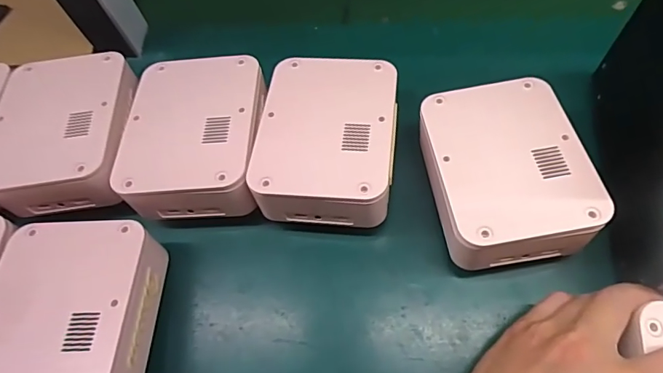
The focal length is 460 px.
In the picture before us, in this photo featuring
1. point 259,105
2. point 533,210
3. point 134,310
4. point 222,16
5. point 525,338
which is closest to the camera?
point 525,338

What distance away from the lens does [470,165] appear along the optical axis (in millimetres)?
304

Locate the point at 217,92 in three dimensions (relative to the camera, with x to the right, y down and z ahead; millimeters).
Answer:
(-88, -72, 358)

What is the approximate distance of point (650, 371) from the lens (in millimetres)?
216

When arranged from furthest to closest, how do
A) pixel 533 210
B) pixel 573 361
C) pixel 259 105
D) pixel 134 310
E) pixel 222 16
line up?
pixel 222 16 → pixel 259 105 → pixel 134 310 → pixel 533 210 → pixel 573 361

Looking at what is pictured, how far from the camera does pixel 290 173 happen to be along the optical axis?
1.037 feet

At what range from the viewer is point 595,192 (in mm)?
279

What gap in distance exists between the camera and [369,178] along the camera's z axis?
0.305 metres

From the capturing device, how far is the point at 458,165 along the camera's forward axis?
305mm

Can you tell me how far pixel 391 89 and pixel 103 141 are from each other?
218 mm

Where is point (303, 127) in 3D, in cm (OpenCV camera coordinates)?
(-2.0, -4.3, 33.4)

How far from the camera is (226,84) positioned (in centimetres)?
36.2

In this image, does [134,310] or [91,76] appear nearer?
[134,310]

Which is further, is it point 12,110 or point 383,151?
point 12,110

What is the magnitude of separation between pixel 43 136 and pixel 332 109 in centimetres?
21.7

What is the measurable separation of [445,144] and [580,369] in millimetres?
159

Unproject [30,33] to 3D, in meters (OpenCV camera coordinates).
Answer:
(-0.295, -0.151, 0.465)

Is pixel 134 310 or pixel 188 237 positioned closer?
pixel 134 310

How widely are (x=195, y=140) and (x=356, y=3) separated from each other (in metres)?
0.236

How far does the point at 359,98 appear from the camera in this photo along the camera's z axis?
339 mm

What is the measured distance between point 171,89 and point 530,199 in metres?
0.280

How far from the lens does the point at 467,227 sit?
0.918 feet

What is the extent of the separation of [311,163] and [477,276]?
0.147 meters
